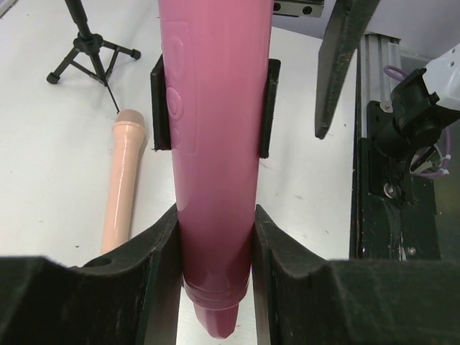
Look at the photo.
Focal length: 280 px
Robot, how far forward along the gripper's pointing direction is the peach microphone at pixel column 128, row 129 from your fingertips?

Still 23.3 centimetres.

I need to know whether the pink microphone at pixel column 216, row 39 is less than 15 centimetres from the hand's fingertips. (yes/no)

Yes

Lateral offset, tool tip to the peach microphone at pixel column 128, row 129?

Approximately 14.4 centimetres left.

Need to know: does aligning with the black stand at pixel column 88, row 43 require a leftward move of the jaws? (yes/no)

Yes

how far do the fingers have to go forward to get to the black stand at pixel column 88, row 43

Approximately 32.7 centimetres.

